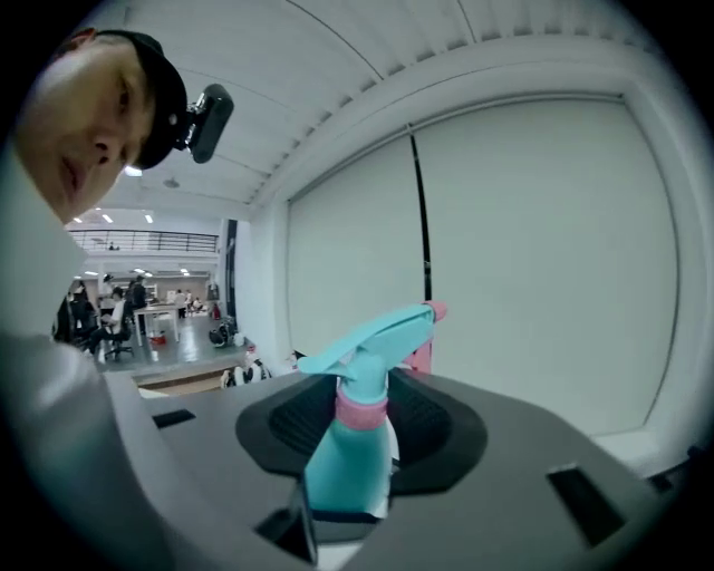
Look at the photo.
nearer to lens (the spot at <214, 279> / the spot at <338, 168>) ... the spot at <338, 168>
far object the spot at <282, 238> vs the spot at <338, 210> ... the spot at <282, 238>
farther target (the spot at <453, 233>, the spot at <251, 211>) ... the spot at <251, 211>
the spot at <431, 279> distance from viewpoint ... 3.2 ft
direct distance the spot at <453, 233>–the spot at <282, 238> ... 6.5 ft
